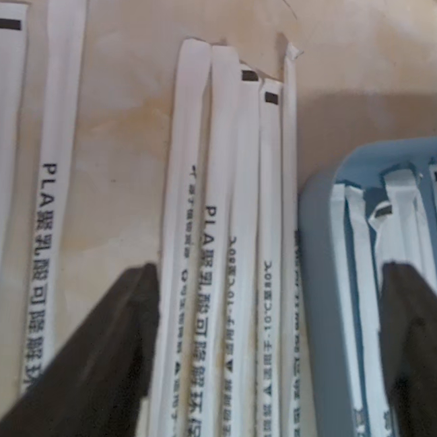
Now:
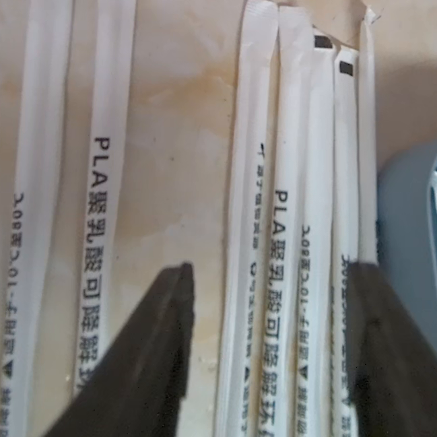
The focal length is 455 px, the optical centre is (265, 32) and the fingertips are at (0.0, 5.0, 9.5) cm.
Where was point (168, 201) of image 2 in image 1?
[109, 218]
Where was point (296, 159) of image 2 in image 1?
[225, 178]
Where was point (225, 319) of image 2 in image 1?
[159, 320]
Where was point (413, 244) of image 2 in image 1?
[323, 251]
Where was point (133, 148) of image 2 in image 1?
[78, 172]
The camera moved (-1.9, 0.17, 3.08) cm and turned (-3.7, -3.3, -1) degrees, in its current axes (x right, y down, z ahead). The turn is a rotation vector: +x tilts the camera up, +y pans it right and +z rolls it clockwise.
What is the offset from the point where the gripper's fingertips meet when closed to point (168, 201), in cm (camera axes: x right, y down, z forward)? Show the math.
Same point in image 1: (109, 218)
Lens distortion: small
Without the rotation = (109, 218) rotated by (3.7, 3.3, 1) degrees = (138, 179)
Shift in x = 138 - 168 = -30 px
Pixels from centre = 138 - 265 = -127 px
Depth = (focal length × move right - pixels from centre × move ahead) / shift = (455 × (-1.9) - (-127) × 3.08) / (-30) = (-864.5 - (-391.16)) / (-30) = -473.34 / (-30) = 15.8 cm
Right of the camera ≈ -3.4 cm
Down from the camera ≈ 5.5 cm
Offset = (right, down, depth) - fingertips = (-3.4, 5.5, 15.8) - (0.0, 5.0, 9.5) = (-3.4, 0.5, 6.3) cm
Would closing now pinch that exact spot? no
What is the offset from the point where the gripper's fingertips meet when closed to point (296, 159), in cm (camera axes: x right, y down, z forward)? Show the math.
Same point in image 1: (225, 178)
Lens distortion: small
Without the rotation = (225, 178) rotated by (3.7, 3.3, 1) degrees = (250, 145)
Shift in x = 250 - 296 = -46 px
Pixels from centre = 250 - 265 = -15 px
Depth = (focal length × move right - pixels from centre × move ahead) / shift = (455 × (-1.9) - (-15) × 3.08) / (-46) = (-864.5 - (-46.2)) / (-46) = -818.3 / (-46) = 17.8 cm
Right of the camera ≈ 1.2 cm
Down from the camera ≈ 4.7 cm
Offset = (right, down, depth) - fingertips = (1.2, 4.7, 17.8) - (0.0, 5.0, 9.5) = (1.2, -0.3, 8.3) cm
Would closing now pinch that exact spot? no
